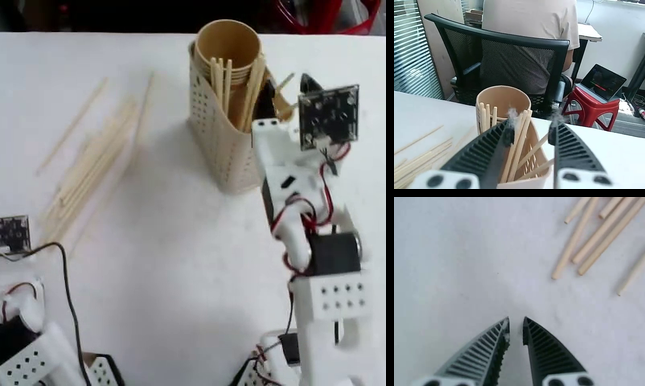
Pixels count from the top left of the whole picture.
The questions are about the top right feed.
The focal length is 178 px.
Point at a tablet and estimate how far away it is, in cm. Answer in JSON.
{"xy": [604, 82], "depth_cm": 116.7}
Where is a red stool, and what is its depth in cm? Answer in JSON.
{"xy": [588, 112], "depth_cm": 113.8}
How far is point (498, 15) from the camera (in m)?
0.651
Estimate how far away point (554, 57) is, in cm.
54.9
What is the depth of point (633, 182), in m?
0.373
